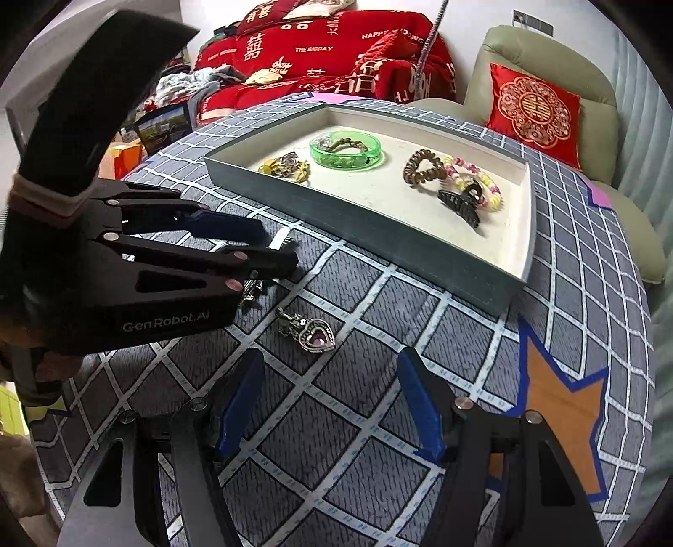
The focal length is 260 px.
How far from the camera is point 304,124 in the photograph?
0.302 metres

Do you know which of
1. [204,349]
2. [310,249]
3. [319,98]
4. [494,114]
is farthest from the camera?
[494,114]

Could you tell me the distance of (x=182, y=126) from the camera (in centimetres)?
55.3

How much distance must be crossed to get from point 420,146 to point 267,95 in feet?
3.920

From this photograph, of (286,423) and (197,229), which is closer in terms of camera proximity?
(286,423)

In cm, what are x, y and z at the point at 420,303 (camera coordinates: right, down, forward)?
(5.2, 0.9, 14.3)

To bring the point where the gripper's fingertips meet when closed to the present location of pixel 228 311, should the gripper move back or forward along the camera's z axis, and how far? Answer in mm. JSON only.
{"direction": "back", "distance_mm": 39}

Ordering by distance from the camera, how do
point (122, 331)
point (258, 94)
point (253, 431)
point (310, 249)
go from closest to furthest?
point (122, 331) → point (253, 431) → point (310, 249) → point (258, 94)

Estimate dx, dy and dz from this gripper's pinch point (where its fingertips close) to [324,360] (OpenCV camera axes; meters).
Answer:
(-0.003, 0.000, -0.001)

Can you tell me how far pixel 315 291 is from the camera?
0.153 m

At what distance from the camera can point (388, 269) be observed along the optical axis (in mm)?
161

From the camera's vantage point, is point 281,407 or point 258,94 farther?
point 258,94

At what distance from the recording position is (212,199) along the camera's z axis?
222 mm

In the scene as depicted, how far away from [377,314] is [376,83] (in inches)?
37.28

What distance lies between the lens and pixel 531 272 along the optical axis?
0.502 feet

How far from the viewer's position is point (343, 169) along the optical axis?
0.233m

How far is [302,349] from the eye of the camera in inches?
5.21

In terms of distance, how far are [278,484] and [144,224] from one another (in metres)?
0.153

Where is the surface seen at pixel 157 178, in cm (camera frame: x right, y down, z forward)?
(-24.4, -15.5, 28.3)

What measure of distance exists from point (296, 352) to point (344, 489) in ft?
0.243

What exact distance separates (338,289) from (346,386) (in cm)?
5.8

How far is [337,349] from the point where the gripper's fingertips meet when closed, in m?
0.006

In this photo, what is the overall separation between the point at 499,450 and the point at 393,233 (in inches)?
4.76

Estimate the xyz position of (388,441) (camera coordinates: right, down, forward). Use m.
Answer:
(0.027, 0.070, 0.101)

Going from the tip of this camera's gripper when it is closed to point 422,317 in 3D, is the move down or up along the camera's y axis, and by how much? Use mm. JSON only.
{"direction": "up", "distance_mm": 20}

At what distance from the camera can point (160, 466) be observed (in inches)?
3.56

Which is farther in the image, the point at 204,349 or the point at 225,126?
the point at 225,126
